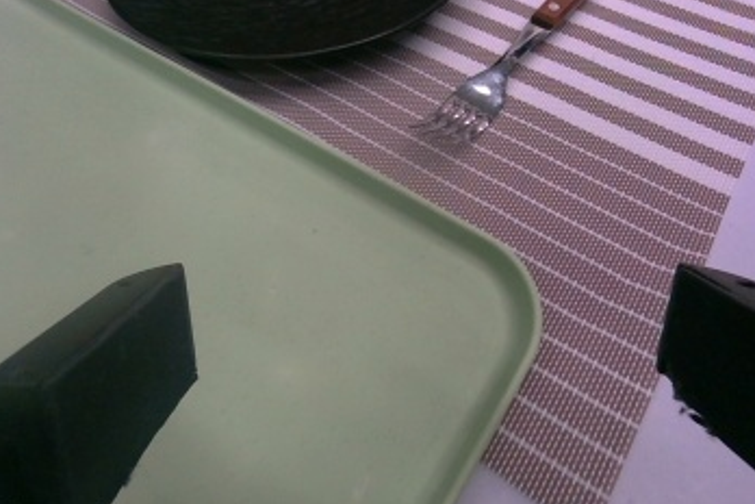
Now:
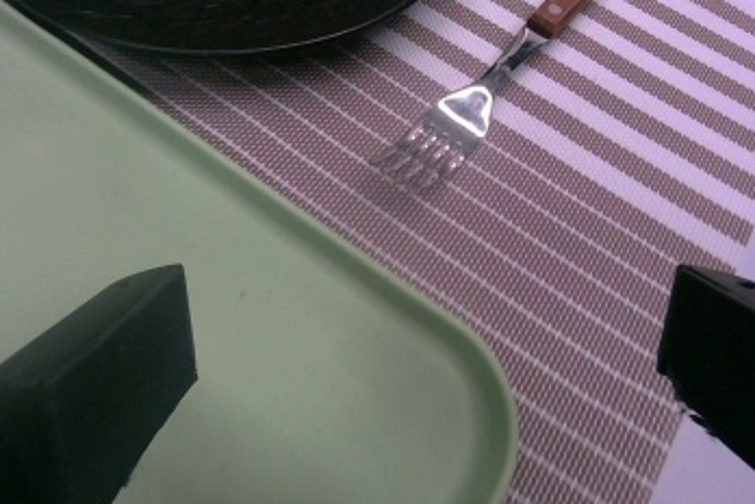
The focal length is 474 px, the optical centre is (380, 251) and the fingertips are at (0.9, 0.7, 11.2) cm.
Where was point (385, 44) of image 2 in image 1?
[413, 46]
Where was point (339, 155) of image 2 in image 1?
[384, 129]
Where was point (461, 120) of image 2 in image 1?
[481, 97]
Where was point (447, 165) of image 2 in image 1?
[474, 130]
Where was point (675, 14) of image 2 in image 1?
[662, 4]
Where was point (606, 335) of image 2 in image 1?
[616, 251]
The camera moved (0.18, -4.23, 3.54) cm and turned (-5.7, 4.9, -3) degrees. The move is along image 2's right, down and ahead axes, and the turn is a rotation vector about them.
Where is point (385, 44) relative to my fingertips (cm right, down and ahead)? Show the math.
Match in image 1: (413, 46)
Lens distortion: small
Without the rotation = (413, 46) rotated by (5.7, -4.9, 3) degrees = (385, -11)
Parallax in y = -11 − 44 = -55 px
Pixels from centre = -11 − 251 = -262 px
Depth = (focal length × move down − pixels from centre × move ahead) / parallax = (474 × (-4.23) − (-262) × 3.54) / (-55) = (-2005.02 − (-927.48)) / (-55) = -1077.54 / (-55) = 19.6 cm
Right of the camera = (x − centre x) × depth / focal length = (385 − 380) × 19.6 / 474 = 0.2 cm
Down from the camera = (y − centre y) × depth / focal length = (44 − 251) × 19.6 / 474 = -8.6 cm
From the fingertips = (right, down, depth) − fingertips = (0.2, -8.6, 19.6) − (0.9, 0.7, 11.2) = (-0.7, -9.3, 8.4) cm
Between the fingers? no
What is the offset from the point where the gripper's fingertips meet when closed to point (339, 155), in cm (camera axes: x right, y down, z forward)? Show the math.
Match in image 1: (384, 129)
Lens distortion: small
Without the rotation = (384, 129) rotated by (5.7, -4.9, 3) degrees = (351, 76)
Parallax in y = 76 − 155 = -79 px
Pixels from centre = 76 − 251 = -175 px
Depth = (focal length × move down − pixels from centre × move ahead) / parallax = (474 × (-4.23) − (-175) × 3.54) / (-79) = (-2005.02 − (-619.5)) / (-79) = -1385.52 / (-79) = 17.5 cm
Right of the camera = (x − centre x) × depth / focal length = (339 − 380) × 17.5 / 474 = -1.5 cm
Down from the camera = (y − centre y) × depth / focal length = (155 − 251) × 17.5 / 474 = -3.5 cm
From the fingertips = (right, down, depth) − fingertips = (-1.5, -3.5, 17.5) − (0.9, 0.7, 11.2) = (-2.4, -4.2, 6.3) cm
Between the fingers? no
